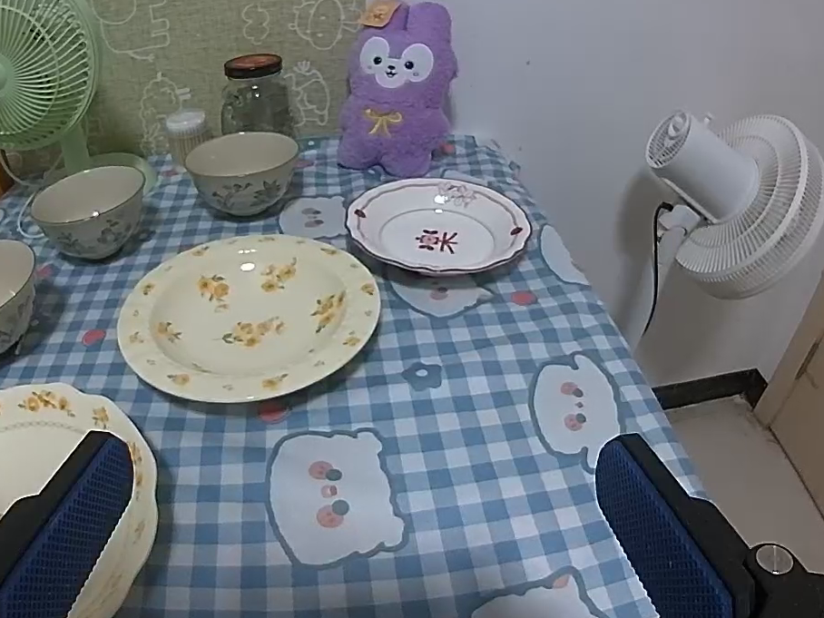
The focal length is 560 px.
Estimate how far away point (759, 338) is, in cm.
115.6
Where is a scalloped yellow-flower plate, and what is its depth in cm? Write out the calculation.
Pixel: (239, 320)
Opposite edges: (119, 344), (378, 292)
Size in the image = √((378 - 119)² + (344 - 292)²) = 264 px
Real size ≈ 20.4 cm
Distance from the camera = focal length · real size / size in the image = 560 · 20.4 / 264 = 43.3 cm
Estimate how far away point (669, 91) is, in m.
0.76
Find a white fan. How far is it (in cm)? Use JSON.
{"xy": [748, 181], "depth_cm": 63.5}
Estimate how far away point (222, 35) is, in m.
0.68
